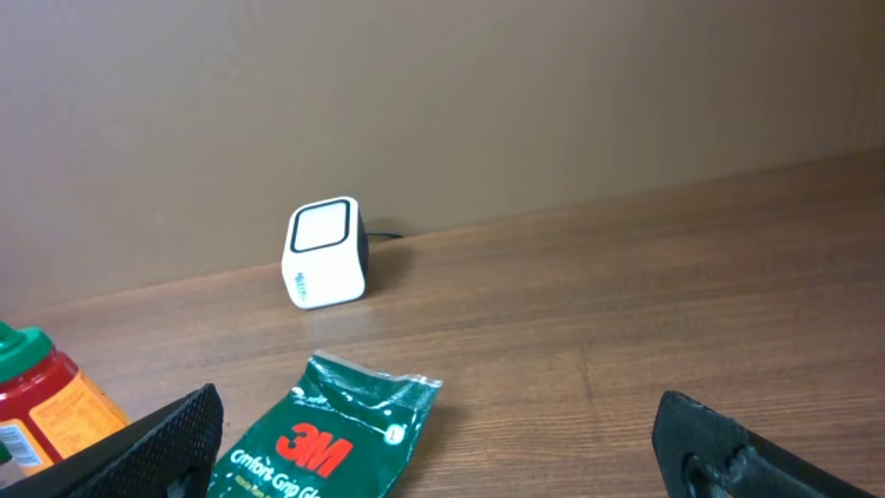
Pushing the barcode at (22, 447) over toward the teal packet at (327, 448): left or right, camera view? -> right
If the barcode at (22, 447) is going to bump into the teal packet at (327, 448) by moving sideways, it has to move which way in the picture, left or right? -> right
